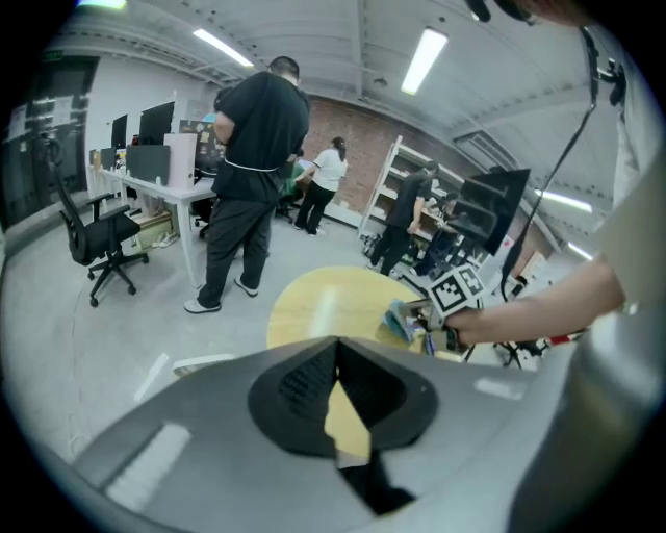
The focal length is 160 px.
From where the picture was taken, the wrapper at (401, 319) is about 357 mm away.
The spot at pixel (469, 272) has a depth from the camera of 239 mm.
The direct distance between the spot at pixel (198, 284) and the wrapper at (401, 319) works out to 1401 mm.
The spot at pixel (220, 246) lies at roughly 724 mm from the camera.
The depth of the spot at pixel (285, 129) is 602 mm.
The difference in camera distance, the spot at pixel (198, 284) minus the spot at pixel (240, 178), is 391 mm.
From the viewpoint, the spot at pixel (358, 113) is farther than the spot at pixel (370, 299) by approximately 1985 mm.
